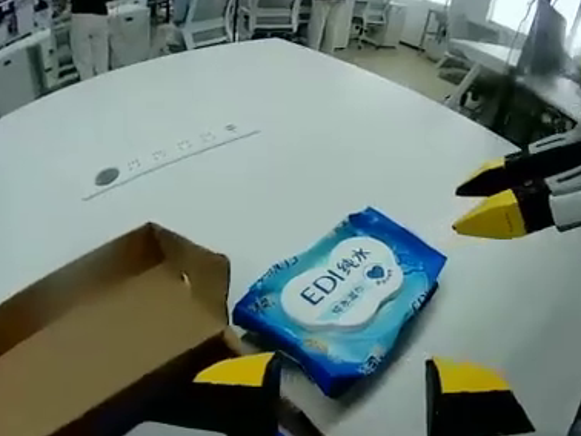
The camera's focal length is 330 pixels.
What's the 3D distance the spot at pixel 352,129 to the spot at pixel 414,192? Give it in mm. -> 180 mm
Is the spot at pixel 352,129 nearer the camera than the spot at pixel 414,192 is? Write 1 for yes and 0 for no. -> 0
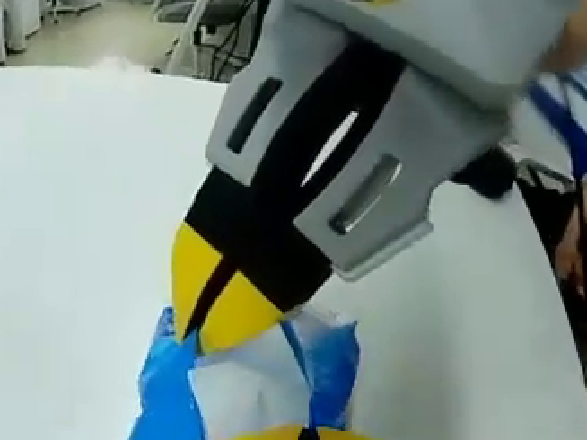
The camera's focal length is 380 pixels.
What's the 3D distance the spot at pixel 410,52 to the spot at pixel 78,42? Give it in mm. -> 3314 mm
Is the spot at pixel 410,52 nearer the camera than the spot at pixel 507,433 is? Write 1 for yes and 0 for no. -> 1
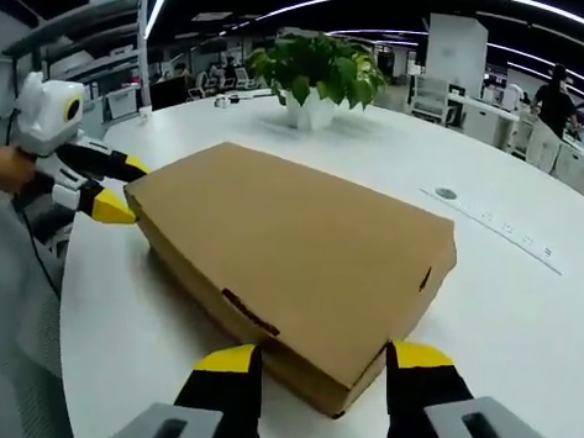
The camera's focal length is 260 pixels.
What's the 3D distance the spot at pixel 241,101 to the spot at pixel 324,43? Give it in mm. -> 806 mm
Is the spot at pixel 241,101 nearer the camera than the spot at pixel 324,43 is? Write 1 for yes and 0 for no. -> 0
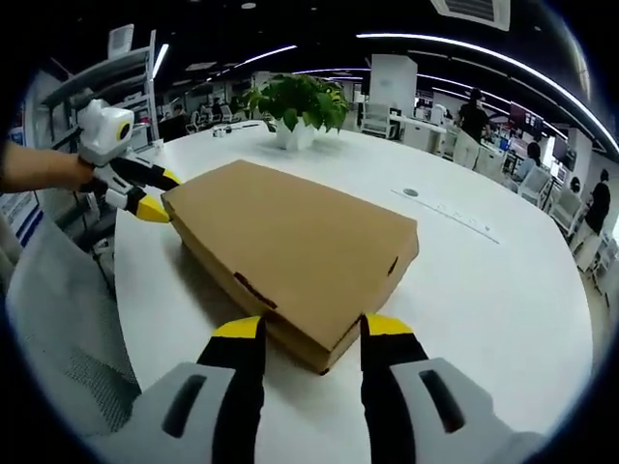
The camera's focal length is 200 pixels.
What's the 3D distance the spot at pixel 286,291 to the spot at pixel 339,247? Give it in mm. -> 52 mm
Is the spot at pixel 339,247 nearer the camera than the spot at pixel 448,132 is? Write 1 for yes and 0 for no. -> 1
